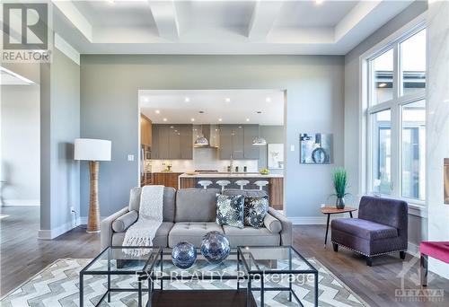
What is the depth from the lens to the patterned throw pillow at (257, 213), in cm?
325.8
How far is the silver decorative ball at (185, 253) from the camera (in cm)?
206.2
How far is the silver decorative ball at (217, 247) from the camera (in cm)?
214.5
